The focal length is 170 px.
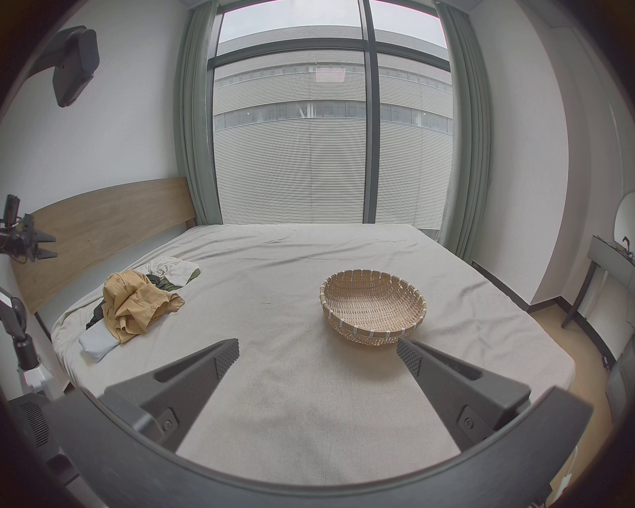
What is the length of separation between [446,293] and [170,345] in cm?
86.6

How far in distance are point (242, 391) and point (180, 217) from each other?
1.503 meters

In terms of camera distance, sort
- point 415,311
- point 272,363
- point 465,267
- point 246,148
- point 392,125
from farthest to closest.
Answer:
point 246,148
point 392,125
point 465,267
point 415,311
point 272,363

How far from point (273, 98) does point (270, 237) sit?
1208 millimetres

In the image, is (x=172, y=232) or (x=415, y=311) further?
(x=172, y=232)

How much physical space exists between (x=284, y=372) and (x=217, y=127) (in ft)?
6.074

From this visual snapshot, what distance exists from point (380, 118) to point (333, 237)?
1032mm

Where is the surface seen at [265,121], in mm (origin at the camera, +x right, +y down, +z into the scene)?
(-435, -1122, 1188)

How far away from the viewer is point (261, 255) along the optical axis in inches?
32.47

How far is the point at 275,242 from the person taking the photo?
97.9 centimetres

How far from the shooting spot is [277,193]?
56.11 inches

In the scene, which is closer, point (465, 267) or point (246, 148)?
point (465, 267)

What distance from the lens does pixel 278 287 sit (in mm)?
585

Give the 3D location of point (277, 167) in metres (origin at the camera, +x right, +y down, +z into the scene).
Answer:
(-0.337, -0.740, 1.342)

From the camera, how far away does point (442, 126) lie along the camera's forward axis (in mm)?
1025

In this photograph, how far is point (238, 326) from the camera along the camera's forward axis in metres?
0.419

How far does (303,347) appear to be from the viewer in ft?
1.187

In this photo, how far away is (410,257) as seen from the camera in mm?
777

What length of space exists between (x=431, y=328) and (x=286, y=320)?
1.277 feet

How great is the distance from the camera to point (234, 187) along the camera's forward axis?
1402mm

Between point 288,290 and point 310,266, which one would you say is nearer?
point 288,290

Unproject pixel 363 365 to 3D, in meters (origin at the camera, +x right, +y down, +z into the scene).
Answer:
(0.096, 0.231, 0.312)

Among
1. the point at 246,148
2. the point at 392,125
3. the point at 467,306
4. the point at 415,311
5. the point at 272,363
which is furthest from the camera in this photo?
the point at 246,148
